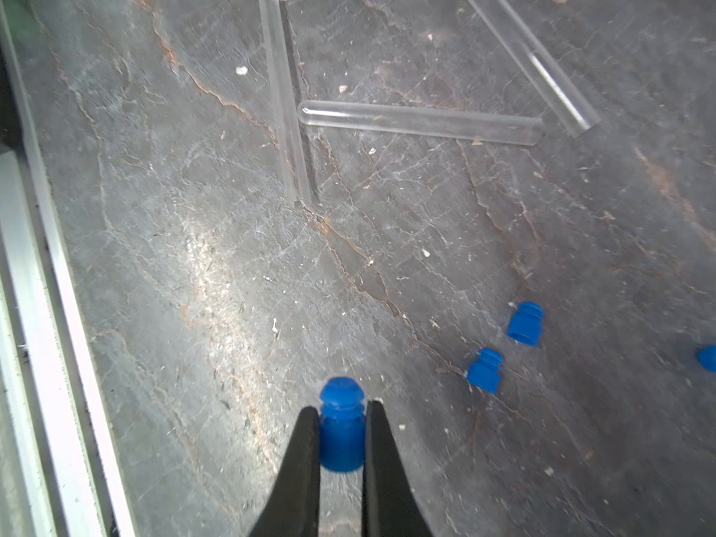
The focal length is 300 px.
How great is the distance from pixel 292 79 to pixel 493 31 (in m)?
0.14

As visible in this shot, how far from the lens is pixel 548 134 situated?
0.667 ft

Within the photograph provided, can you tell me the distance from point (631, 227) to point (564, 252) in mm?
43

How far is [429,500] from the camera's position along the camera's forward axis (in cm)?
17.9

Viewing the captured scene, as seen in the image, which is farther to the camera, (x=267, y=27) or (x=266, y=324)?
(x=267, y=27)

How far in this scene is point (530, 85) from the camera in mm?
206

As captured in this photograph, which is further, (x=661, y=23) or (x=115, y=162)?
(x=661, y=23)

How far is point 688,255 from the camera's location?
0.650ft

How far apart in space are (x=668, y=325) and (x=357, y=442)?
8.26 inches

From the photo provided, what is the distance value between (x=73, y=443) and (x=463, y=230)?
0.901 feet

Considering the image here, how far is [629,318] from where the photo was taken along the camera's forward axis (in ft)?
0.63

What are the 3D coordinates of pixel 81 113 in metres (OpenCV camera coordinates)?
(-0.199, -0.103, 0.196)

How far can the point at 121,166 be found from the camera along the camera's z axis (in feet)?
0.63

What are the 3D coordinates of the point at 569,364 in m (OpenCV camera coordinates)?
(0.123, 0.052, 0.189)

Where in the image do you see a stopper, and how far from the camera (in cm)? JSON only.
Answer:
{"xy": [342, 425], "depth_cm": 8.8}

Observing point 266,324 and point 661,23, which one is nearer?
point 266,324

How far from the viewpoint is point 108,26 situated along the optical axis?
203 millimetres

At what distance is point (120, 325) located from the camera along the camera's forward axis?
0.18 metres
